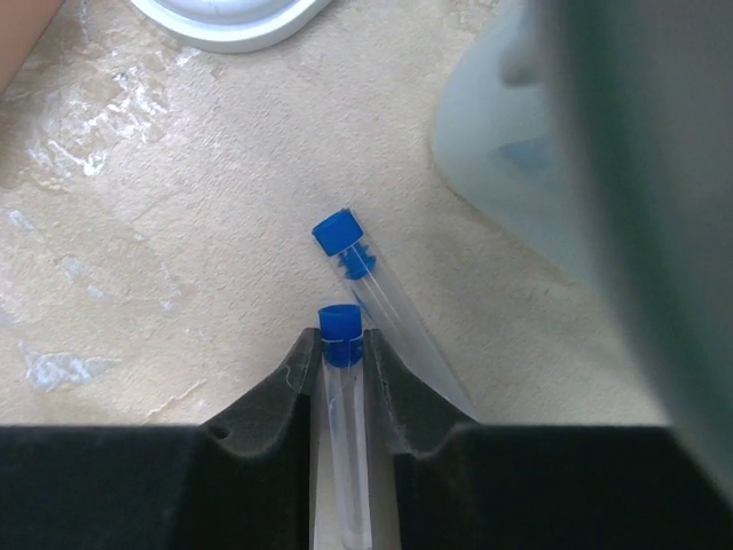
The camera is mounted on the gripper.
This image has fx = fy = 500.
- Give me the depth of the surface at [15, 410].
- The range from the camera to the surface at [15, 410] is 0.149 meters.
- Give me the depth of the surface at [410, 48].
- The range from the camera to the surface at [410, 48] is 0.144 meters.
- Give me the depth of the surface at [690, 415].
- The range from the camera to the surface at [690, 415] is 0.171 meters.
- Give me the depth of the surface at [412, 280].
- The range from the camera to the surface at [412, 280] is 0.156 meters.
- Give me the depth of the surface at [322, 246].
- The range from the camera to the surface at [322, 246] is 0.148 meters.
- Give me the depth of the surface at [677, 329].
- The range from the camera to the surface at [677, 329] is 0.165 meters.
